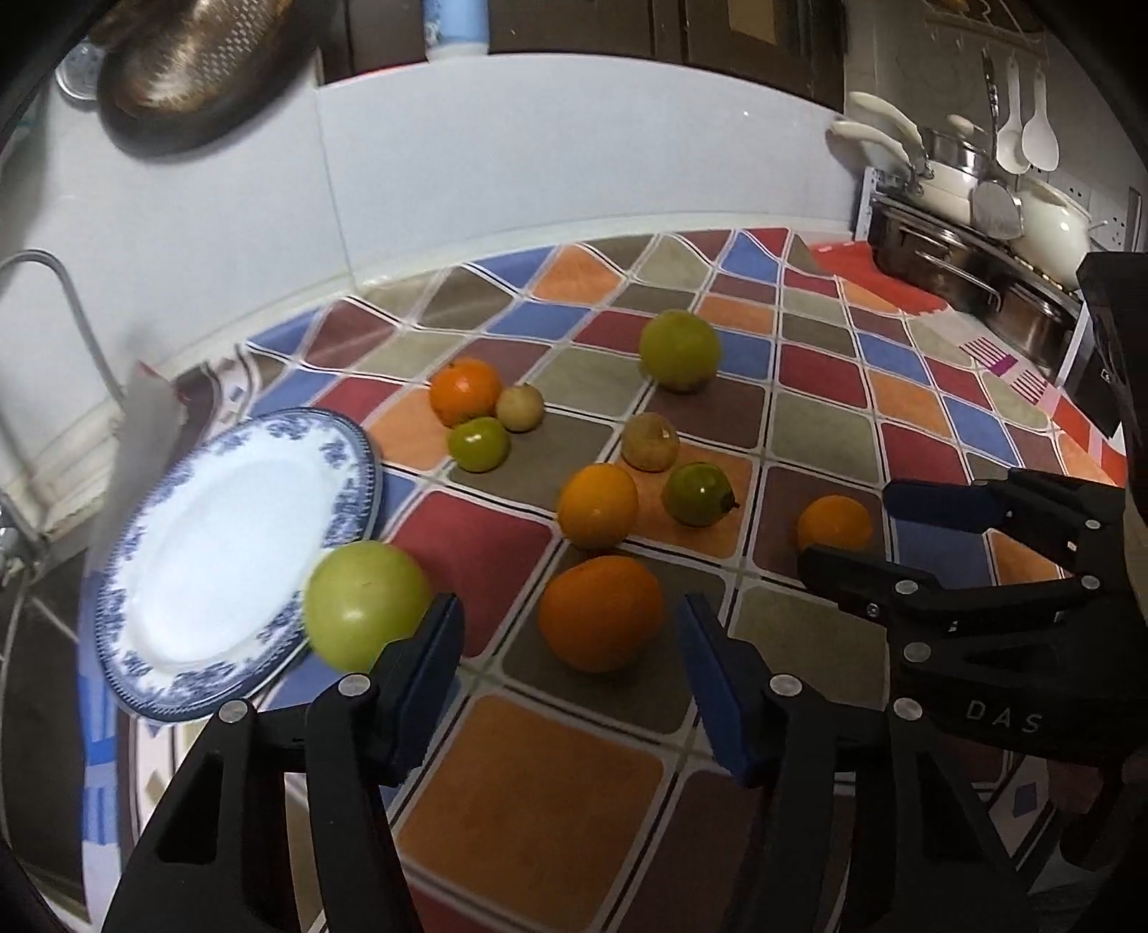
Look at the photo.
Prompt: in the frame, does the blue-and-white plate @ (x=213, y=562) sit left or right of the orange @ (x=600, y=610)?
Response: left

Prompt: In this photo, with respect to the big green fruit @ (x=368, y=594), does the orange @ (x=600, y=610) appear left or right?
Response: right

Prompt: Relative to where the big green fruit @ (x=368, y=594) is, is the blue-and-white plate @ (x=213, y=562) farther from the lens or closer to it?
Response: farther

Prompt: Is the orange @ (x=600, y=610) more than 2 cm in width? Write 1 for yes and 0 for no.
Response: 1

